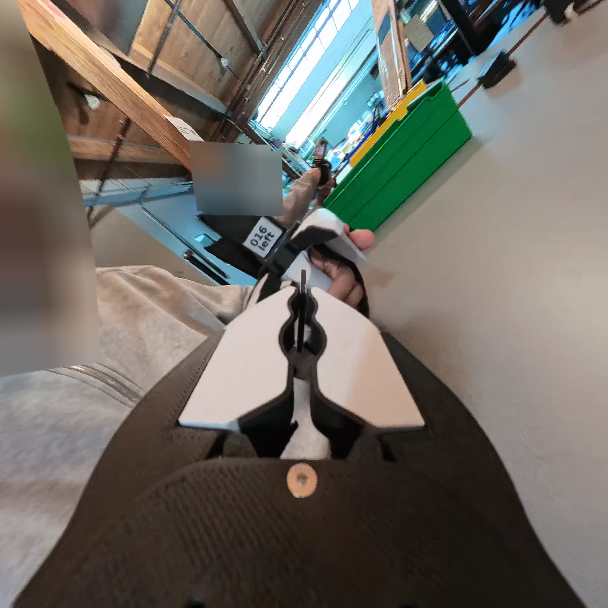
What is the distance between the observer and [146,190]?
165.00 inches

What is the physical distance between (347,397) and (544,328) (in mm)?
146

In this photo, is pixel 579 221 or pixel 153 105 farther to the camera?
pixel 153 105

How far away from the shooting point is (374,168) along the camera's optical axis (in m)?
0.458

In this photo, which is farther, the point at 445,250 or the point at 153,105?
the point at 153,105

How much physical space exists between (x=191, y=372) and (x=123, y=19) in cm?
269.2

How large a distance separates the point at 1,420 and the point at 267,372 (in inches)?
10.12

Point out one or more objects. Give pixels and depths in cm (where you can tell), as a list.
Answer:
- thin flat packet (302, 309)
- green bin (401, 164): 45.5 cm

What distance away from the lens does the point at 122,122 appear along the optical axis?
360.8 centimetres

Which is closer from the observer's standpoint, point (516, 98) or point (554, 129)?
point (554, 129)

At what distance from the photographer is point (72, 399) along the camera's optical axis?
22.8cm

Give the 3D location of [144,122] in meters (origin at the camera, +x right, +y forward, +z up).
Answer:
(-1.089, 1.739, 1.236)

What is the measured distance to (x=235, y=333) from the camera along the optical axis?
95mm

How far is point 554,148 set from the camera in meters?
0.244

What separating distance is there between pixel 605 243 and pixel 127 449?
24.6 cm

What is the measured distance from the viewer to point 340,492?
0.049 meters

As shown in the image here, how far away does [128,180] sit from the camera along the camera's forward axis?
14.441 feet

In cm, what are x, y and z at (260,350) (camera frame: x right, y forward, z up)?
(-1.5, 8.7, -1.6)
